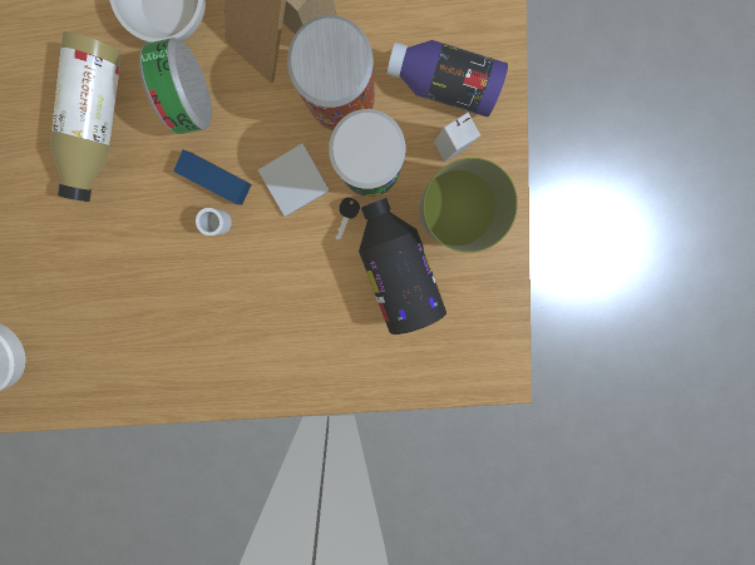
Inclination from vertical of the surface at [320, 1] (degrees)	0
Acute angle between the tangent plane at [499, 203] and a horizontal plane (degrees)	86
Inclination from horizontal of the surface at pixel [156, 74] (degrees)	1
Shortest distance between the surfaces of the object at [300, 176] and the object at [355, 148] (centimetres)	2
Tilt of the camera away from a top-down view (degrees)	8
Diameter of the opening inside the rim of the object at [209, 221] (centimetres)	2
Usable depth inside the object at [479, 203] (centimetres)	7
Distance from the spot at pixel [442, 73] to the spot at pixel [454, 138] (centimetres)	7
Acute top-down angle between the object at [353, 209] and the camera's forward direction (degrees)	19
